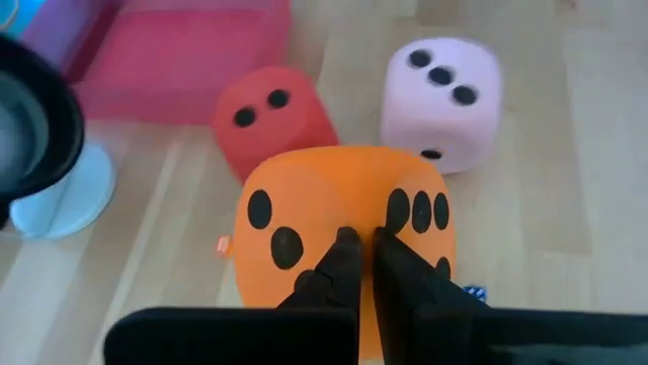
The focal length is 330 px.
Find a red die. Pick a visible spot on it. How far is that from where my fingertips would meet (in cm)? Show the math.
Where the fingertips would meet: pixel (357, 243), depth: about 11.0 cm
Red die: pixel (270, 121), depth: about 24.0 cm
Forward = object depth - fingertip depth = 24.0 - 11.0 = 13.0 cm
Right of the fingertips: about -5.1 cm
Down from the fingertips: about -6.6 cm
Straight-line distance = sqrt(forward^2 + right^2 + down^2) = sqrt(13.0^2 + (-5.1)^2 + (-6.6)^2) = 15.4 cm
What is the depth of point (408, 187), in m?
0.13
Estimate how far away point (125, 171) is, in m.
0.34
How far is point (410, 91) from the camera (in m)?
0.24
